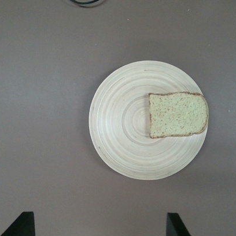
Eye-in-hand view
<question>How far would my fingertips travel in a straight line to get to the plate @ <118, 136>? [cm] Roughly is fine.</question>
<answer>Approximately 44 centimetres</answer>
